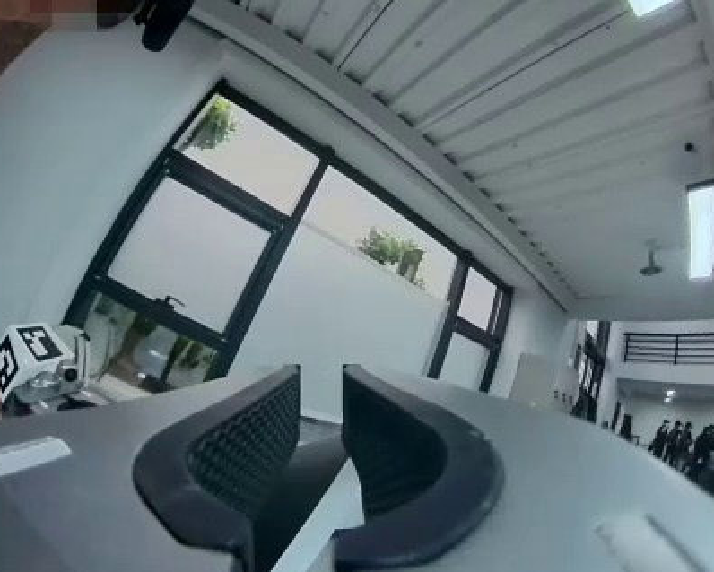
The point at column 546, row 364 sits 2.43 meters from the camera.
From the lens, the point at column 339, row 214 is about 1.98 meters away.
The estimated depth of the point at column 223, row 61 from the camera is 1.20 meters.
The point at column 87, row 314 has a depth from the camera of 1.13 meters.
